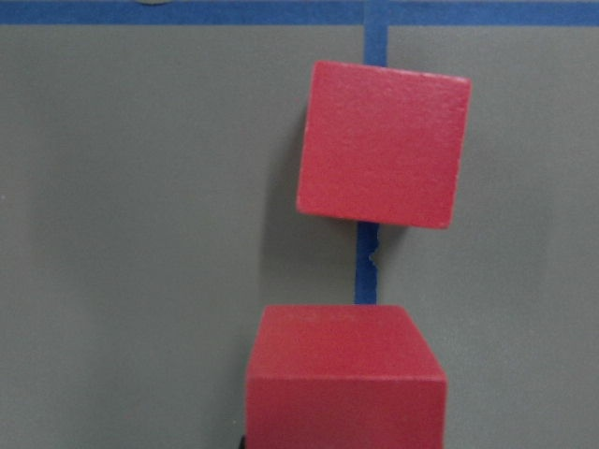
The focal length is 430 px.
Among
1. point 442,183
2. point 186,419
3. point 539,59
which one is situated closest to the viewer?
point 442,183

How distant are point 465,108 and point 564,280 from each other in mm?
104

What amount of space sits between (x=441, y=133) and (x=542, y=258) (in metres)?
0.092

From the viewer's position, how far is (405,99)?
0.138 metres

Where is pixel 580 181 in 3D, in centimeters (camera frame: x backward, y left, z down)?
(-18.7, -12.2, -1.8)

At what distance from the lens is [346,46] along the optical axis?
7.28 inches

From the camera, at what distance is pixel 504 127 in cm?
18.6

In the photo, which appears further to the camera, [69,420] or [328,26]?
[69,420]

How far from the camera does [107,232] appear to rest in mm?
198

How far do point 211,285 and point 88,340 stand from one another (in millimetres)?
65

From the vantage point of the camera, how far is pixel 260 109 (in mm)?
189

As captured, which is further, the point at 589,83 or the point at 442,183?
the point at 589,83

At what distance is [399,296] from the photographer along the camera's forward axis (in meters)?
0.195

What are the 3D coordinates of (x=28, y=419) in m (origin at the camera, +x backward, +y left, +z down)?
(-0.209, 0.132, 0.096)

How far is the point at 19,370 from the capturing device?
206 millimetres

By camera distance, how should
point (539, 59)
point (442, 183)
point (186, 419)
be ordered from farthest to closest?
point (186, 419) > point (539, 59) > point (442, 183)

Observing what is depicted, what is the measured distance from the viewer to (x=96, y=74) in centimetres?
19.1

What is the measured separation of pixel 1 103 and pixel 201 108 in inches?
3.61

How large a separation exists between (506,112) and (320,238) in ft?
0.318

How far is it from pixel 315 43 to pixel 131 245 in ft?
0.400

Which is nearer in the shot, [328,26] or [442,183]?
[442,183]

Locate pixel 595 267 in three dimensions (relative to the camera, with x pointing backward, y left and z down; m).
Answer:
(-0.190, -0.130, 0.020)

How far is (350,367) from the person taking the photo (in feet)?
0.367
